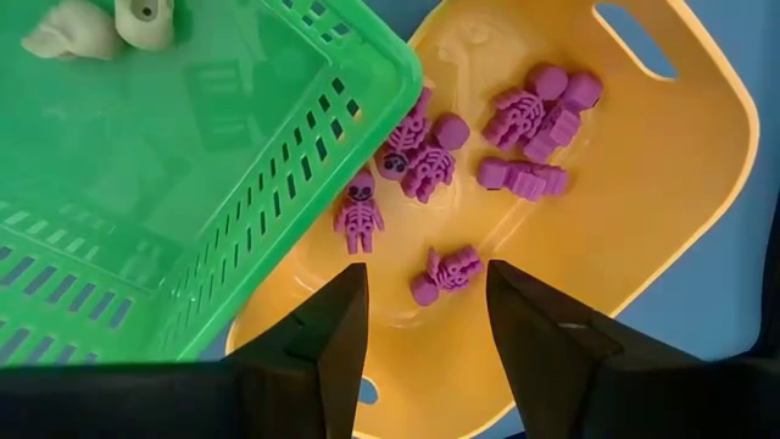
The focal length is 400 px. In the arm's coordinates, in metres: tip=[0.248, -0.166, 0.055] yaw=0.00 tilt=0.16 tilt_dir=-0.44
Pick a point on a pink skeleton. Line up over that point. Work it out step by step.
Pink skeleton: pixel (358, 215)
Spot straight below the gripper: (394, 205)
Gap right in the image ~ -0.015 m
Gap up in the image ~ -0.001 m
Image right, in the arm's axes = (cos(yaw), sin(yaw)) = (cos(0.00), sin(0.00)) = (1.000, 0.000)
Image up, in the arm's axes = (-sin(yaw), cos(yaw)) = (0.000, 1.000)
Move = gap right * image right + gap up * image up = -0.015 * (1.000, 0.000) + (-0.001) * (0.000, 1.000) = (-0.015, -0.001) m
Goal = tip + move = (0.248, -0.166) + (-0.015, -0.001) = (0.233, -0.167) m
Distance to move = sqrt((-0.015)**2 + (-0.001)**2) = 0.015 m
Lined up to begin with (within 0.02 m)? 0.015 < 0.02, so yes
